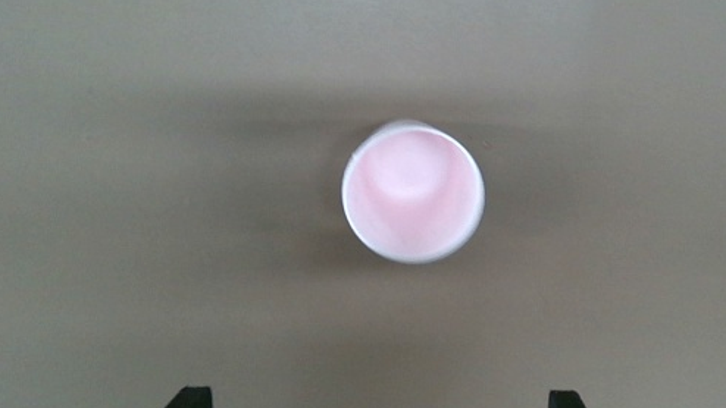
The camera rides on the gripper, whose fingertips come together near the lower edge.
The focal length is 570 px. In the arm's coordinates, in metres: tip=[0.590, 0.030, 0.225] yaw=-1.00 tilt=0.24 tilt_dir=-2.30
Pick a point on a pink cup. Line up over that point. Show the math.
Pink cup: at (412, 182)
Spot straight below the gripper: (380, 182)
Gap right in the picture ≈ 0.021 m
Gap up in the picture ≈ -0.003 m
Picture right, in the arm's axes = (cos(yaw), sin(yaw)) = (cos(-1.00), sin(-1.00)) = (0.540, -0.841)
Picture up, in the arm's axes = (-sin(yaw), cos(yaw)) = (0.841, 0.540)
Move = gap right × picture right + gap up × picture up = 0.021 × (0.540, -0.841) + (-0.003) × (0.841, 0.540) = (0.009, -0.019) m
Target = tip + move = (0.590, 0.030) + (0.009, -0.019) = (0.599, 0.011) m
Distance to move = √(0.009² + (-0.019)²) = 0.021 m
Lined up before moving (within 0.02 m)? 0.021 ≥ 0.02, so no
